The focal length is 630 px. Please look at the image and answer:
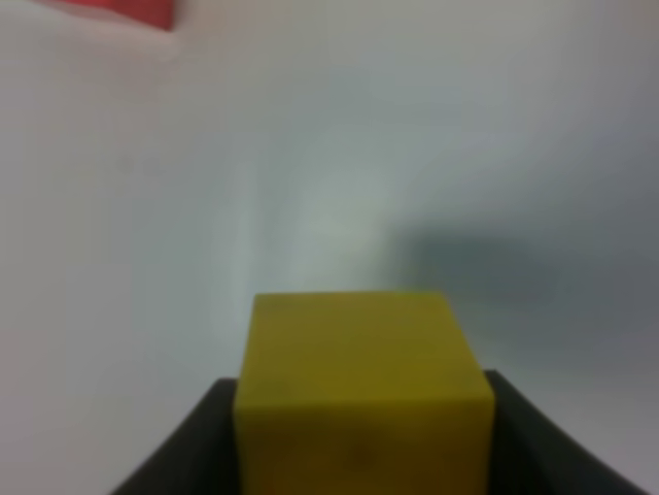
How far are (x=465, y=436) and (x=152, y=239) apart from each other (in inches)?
6.29

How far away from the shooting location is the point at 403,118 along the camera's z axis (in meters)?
0.21

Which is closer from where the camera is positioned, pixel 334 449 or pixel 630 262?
pixel 334 449

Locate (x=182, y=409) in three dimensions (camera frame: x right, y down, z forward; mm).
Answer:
(-56, 61, 238)

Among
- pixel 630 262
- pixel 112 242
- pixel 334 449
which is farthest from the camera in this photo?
pixel 112 242

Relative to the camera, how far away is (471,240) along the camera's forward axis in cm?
20.9

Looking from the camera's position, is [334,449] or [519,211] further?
[519,211]

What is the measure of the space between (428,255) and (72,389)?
148 mm

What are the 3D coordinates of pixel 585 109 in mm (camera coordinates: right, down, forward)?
(79, -43, 198)

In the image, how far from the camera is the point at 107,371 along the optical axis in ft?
0.80

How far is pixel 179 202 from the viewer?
23.0 centimetres

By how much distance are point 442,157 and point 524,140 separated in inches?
1.03

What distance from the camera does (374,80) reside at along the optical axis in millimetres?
210

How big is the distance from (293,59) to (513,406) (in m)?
0.15

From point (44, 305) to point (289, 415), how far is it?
179 mm

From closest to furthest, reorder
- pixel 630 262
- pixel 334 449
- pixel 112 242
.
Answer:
pixel 334 449 → pixel 630 262 → pixel 112 242

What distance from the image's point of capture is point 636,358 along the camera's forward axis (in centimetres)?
20.2

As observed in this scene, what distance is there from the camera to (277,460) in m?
0.10

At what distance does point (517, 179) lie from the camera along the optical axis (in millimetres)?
204

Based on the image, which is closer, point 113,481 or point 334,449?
point 334,449

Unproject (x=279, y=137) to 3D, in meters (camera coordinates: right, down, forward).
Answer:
(-0.018, -0.039, 0.219)

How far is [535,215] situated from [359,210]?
0.189ft

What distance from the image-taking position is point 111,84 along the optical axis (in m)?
0.23
